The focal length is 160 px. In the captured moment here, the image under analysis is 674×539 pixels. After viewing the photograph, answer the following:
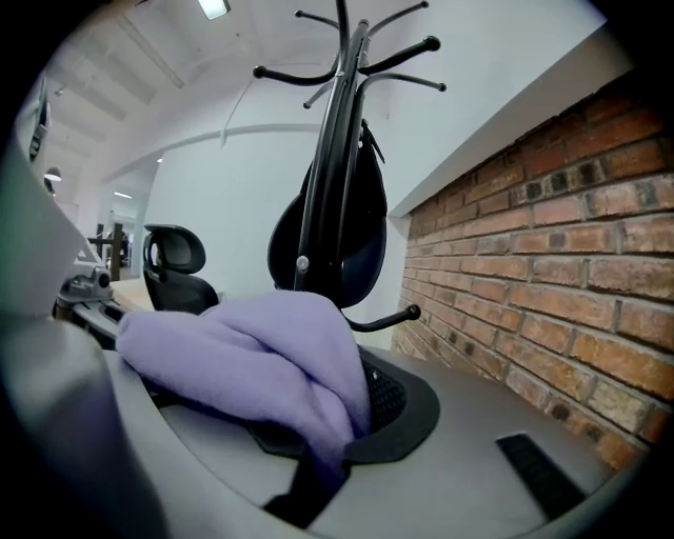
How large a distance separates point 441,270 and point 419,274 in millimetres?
176

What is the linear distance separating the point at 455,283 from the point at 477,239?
16.1cm

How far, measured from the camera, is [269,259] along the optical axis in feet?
0.570

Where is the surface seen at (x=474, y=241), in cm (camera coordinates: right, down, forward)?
(40.4, -7.8, 39.3)

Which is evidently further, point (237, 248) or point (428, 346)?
point (237, 248)

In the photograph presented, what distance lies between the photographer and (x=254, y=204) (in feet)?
3.455

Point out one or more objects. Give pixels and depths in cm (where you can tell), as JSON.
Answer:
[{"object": "dark bag", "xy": [363, 253], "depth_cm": 18.0}, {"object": "cloth", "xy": [254, 362]}]

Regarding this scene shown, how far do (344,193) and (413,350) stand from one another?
0.748m

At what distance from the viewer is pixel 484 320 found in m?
0.315

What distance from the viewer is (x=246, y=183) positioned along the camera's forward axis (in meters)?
1.051

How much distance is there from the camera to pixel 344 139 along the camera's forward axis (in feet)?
0.484

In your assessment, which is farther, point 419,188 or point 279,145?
point 279,145

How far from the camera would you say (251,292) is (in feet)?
3.487

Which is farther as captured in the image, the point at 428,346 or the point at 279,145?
the point at 279,145

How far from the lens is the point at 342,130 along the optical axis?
146mm

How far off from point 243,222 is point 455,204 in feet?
4.203

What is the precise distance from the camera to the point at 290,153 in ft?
3.429

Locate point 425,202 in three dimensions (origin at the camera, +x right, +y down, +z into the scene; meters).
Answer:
(0.435, -0.329, 0.719)
